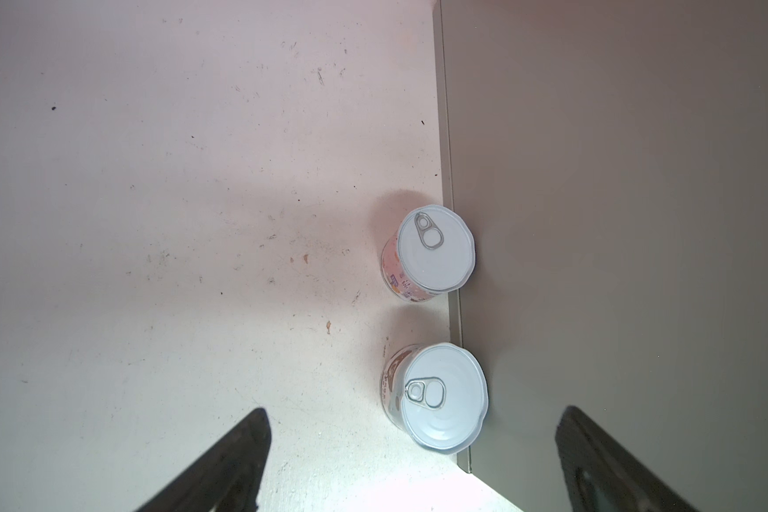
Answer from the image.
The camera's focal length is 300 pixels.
I need the approach-axis distance from the fingertips to the pink-labelled can near [435, 248]. Use a full sentence.
Counting only the direction the gripper points, the pink-labelled can near [435, 248] is ahead of the jaw tips by 6.8 inches.

how much left or right till im lined up with the pink-labelled can near [435, 248]
Use a full sentence.
Relative to the jaws, the side-to-side position of the pink-labelled can near [435, 248] is 0.9 inches to the right.

